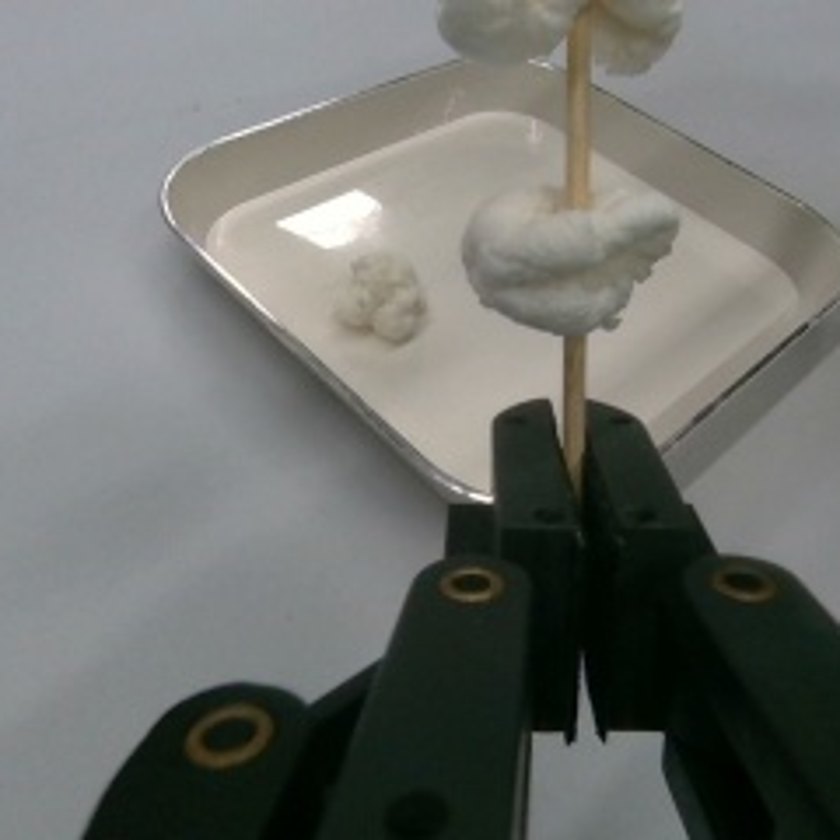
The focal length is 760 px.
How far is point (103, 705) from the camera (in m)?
0.132
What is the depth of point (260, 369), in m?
0.186
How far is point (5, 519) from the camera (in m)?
0.152
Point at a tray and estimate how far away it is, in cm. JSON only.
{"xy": [362, 176], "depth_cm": 23.7}
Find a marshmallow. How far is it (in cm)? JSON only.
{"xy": [558, 260], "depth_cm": 6.5}
